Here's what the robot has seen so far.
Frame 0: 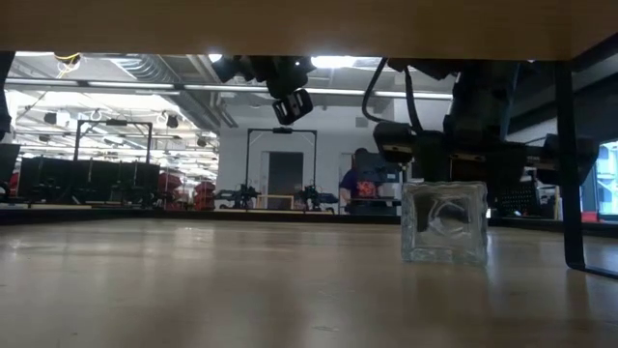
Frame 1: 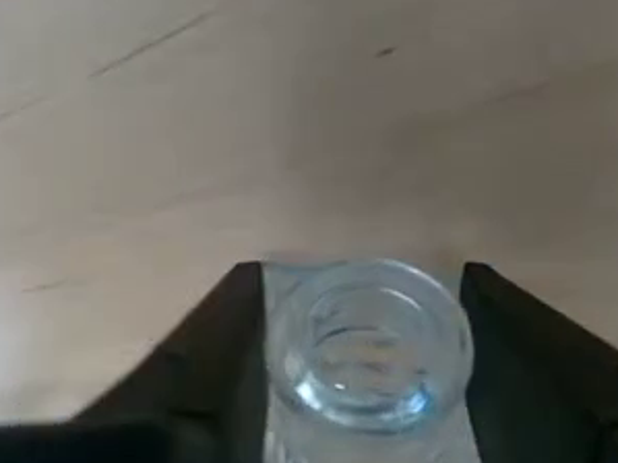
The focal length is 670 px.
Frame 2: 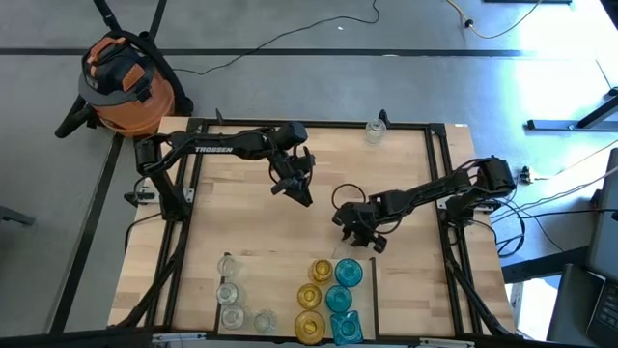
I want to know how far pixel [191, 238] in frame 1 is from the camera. Around 139 millimeters.
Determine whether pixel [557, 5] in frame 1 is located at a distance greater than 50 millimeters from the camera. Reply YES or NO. YES.
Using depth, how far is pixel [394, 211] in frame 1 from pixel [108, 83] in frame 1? Around 54 millimeters.
